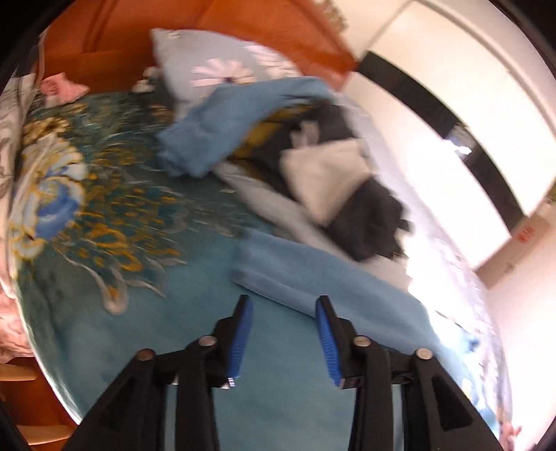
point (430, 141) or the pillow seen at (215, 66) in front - the pillow seen at (215, 66)
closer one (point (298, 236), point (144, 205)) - point (144, 205)
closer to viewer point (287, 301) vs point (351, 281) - point (287, 301)
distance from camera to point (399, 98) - 49.4 in
